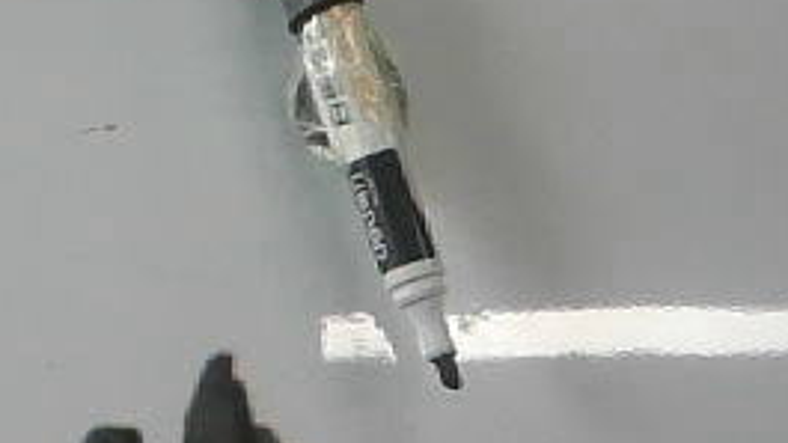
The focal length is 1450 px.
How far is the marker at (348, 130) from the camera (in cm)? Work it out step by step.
Actual size: about 2.6 cm
Endpoints: (305, 139), (407, 118)
Size in pixels = sqrt((407 - 305)^2 + (139 - 118)^2) = 104 px
Depth = focal length * actual size / size in pixels = 1450 * 2.6 / 104 = 36.2 cm
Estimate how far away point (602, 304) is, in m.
0.368
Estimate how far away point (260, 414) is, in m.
0.366
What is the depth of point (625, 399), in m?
0.363
